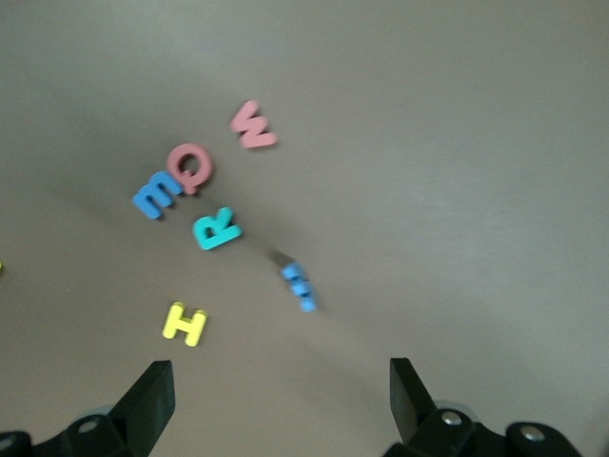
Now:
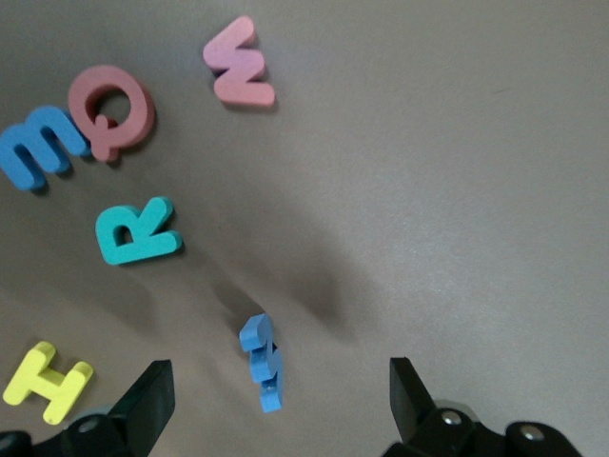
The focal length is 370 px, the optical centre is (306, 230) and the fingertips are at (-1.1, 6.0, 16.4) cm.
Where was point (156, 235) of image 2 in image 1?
[227, 228]
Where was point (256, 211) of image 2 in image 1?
[278, 204]
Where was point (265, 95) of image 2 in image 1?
[270, 139]
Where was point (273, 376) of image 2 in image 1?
[307, 292]
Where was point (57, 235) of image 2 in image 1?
[173, 240]
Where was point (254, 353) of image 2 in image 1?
[293, 280]
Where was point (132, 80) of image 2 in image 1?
[199, 147]
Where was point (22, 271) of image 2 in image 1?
[158, 264]
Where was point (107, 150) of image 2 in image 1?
[192, 188]
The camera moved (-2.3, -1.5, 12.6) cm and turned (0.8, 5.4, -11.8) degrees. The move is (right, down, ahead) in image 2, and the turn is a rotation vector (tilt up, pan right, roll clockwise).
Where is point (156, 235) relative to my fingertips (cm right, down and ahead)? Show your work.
Match in image 1: (227, 228)
Lens distortion: small
Without the rotation = (227, 228) rotated by (-0.8, -5.4, 11.8) degrees = (192, 213)
Disparity in x = 192 - 156 = 36 px
Pixels from centre = 192 - 306 = -114 px
Depth = (focal length · move right - pixels from centre · move ahead) / disparity = (370 · (-2.3) - (-114) · 12.6) / 36 = (-851 - (-1436.4)) / 36 = 585.4 / 36 = 16.3 cm
Right of the camera = (x - centre x) · depth / focal length = (156 - 306) · 16.3 / 370 = -6.6 cm
Down from the camera = (y - centre y) · depth / focal length = (235 - 230) · 16.3 / 370 = 0.2 cm
From the fingertips = (right, down, depth) - fingertips = (-6.6, 0.2, 16.3) - (-1.1, 6.0, 16.4) = (-5.5, -5.8, -0.1) cm
Between the fingers? no
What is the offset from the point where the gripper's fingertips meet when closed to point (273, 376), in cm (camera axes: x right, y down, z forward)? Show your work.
Match in image 1: (307, 292)
Lens distortion: small
Without the rotation = (307, 292) rotated by (-0.8, -5.4, 11.8) degrees = (259, 293)
Disparity in y = 293 - 376 = -83 px
Pixels from centre = 293 - 230 = 63 px
Depth = (focal length · move down - pixels from centre · move ahead) / disparity = (370 · (-1.5) - 63 · 12.6) / (-83) = (-555 - 793.8) / (-83) = -1348.8 / (-83) = 16.3 cm
Right of the camera = (x - centre x) · depth / focal length = (273 - 306) · 16.3 / 370 = -1.5 cm
Down from the camera = (y - centre y) · depth / focal length = (376 - 230) · 16.3 / 370 = 6.4 cm
From the fingertips = (right, down, depth) - fingertips = (-1.5, 6.4, 16.3) - (-1.1, 6.0, 16.4) = (-0.4, 0.4, -0.1) cm
Between the fingers? yes
